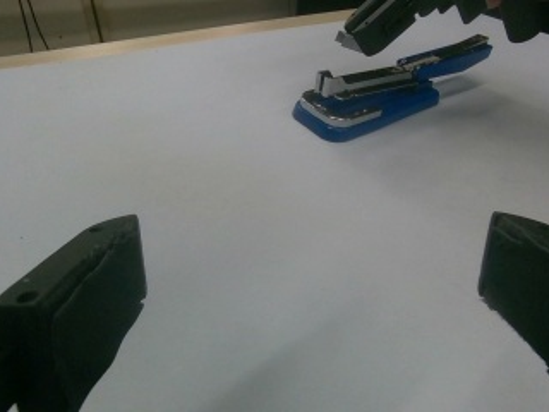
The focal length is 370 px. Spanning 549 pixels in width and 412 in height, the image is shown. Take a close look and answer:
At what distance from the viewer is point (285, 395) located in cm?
14.1

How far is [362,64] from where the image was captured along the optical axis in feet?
1.286

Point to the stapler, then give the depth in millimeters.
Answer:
[378,90], 292 millimeters

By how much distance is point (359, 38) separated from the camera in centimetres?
25.7

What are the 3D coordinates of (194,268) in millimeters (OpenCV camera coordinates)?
(-39, 31, 183)

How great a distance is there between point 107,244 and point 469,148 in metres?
0.279

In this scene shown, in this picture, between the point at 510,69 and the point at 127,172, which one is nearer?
the point at 127,172

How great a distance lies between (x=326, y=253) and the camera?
0.642 feet

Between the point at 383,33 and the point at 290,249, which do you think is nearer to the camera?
the point at 290,249

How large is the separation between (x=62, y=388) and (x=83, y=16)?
4.965 ft

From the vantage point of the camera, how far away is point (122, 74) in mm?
336

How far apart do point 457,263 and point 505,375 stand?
0.058 m

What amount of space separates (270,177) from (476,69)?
0.302 metres

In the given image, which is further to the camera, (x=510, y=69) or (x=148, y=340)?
(x=510, y=69)

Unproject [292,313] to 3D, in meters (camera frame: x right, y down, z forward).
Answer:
(0.008, 0.048, 0.168)

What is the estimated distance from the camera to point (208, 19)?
61.11 inches

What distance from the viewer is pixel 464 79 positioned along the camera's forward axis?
37.8cm

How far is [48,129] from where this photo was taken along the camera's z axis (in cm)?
26.4
